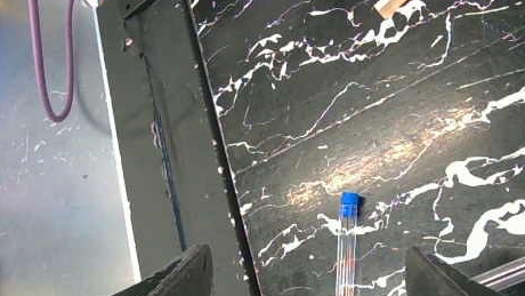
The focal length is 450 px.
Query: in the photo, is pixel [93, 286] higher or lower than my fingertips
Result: lower
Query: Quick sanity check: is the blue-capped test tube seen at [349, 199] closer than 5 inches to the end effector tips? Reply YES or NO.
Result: NO
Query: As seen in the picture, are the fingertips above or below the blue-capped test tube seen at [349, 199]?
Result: below
